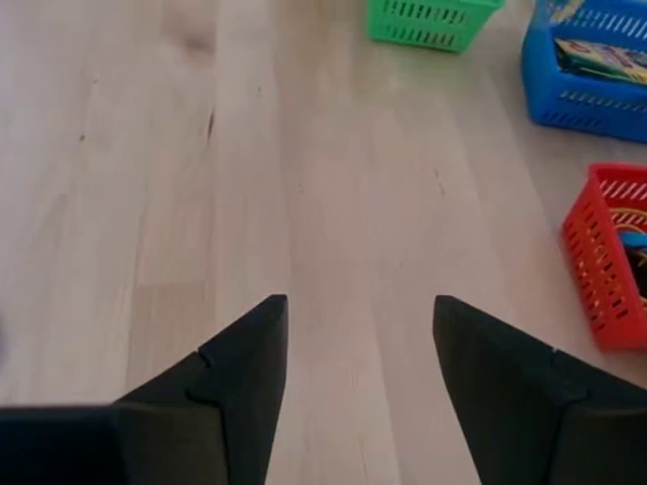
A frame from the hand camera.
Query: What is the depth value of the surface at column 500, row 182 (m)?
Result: 0.327 m
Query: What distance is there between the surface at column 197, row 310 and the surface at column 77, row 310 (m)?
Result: 0.067 m
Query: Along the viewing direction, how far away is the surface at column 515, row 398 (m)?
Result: 0.071 m
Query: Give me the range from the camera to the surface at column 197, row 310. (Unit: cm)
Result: 25.7 cm
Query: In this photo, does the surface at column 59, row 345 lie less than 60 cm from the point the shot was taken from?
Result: Yes
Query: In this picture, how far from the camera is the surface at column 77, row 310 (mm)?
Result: 250 mm
